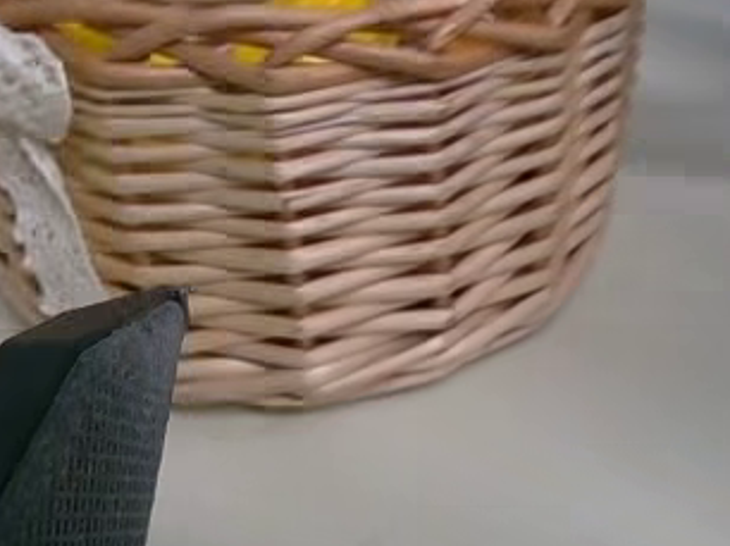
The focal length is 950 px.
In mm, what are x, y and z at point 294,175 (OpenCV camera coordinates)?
(-14, -20, 193)

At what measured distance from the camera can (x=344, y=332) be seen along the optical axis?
0.727ft

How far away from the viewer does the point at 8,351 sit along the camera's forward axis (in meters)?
0.078

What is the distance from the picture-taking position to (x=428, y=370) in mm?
236

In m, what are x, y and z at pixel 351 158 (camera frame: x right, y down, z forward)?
(-0.002, -0.024, 0.196)

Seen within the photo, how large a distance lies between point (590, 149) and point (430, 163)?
2.33 inches

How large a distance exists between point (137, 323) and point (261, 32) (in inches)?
4.10

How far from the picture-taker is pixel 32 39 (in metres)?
0.179

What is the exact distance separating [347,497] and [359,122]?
0.083 metres

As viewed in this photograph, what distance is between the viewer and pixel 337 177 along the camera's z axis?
19.9 centimetres

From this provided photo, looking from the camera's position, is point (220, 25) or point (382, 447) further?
point (382, 447)

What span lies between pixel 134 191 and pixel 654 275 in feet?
0.502

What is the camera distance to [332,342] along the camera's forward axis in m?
0.223

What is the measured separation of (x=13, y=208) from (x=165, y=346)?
0.131 metres

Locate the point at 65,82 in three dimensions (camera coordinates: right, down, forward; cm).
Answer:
(-5.6, -3.6, 17.9)

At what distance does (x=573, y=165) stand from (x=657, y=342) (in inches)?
2.11

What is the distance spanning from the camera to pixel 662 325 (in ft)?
0.831

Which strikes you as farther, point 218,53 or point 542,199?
point 542,199

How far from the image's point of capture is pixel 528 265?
23.9 cm

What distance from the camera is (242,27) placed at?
0.584 feet

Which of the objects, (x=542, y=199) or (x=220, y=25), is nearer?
(x=220, y=25)
